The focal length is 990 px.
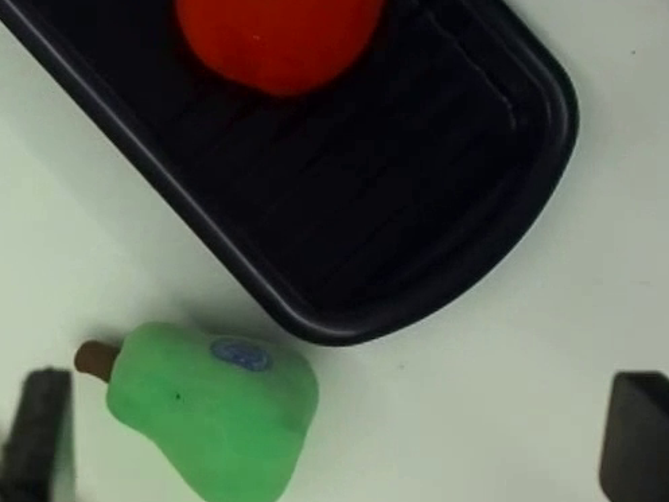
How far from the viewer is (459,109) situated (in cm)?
43.8

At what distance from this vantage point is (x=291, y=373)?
379mm

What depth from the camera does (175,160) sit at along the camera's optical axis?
0.396 metres

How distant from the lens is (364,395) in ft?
1.416

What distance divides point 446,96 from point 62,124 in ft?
0.534

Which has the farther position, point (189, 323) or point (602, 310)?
point (602, 310)

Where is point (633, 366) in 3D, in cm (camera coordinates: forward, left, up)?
(45.8, -12.6, -5.0)

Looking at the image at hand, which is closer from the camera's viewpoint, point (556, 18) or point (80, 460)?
point (80, 460)

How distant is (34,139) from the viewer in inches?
15.77

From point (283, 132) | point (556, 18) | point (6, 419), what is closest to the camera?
point (6, 419)

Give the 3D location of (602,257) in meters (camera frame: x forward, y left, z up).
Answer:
(0.455, -0.112, -0.003)

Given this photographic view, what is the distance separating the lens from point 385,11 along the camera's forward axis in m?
0.431

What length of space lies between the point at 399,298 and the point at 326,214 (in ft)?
0.161

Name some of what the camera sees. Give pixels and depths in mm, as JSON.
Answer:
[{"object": "pear", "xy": [214, 416], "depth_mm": 362}, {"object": "black pan", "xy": [424, 206], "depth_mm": 435}]

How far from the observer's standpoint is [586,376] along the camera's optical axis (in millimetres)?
453

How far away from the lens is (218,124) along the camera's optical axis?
41.5 centimetres

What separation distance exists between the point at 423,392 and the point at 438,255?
63 millimetres

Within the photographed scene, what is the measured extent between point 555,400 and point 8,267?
24.1 cm
